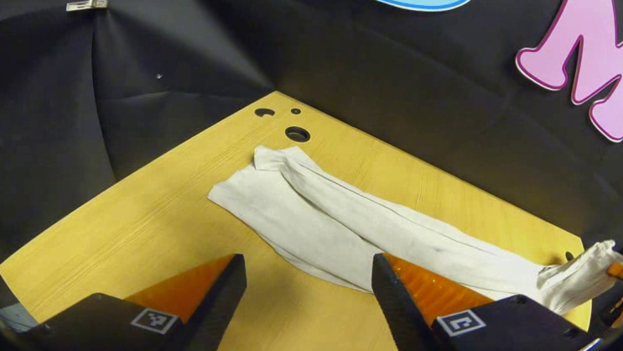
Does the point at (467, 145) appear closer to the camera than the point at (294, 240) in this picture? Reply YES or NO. NO
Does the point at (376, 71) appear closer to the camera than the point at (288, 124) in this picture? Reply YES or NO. YES
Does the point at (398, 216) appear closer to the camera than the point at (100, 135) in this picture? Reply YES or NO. YES
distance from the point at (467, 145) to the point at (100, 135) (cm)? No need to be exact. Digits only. 90
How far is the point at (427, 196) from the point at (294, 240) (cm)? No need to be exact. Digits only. 30
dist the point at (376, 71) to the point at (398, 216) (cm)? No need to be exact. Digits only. 31
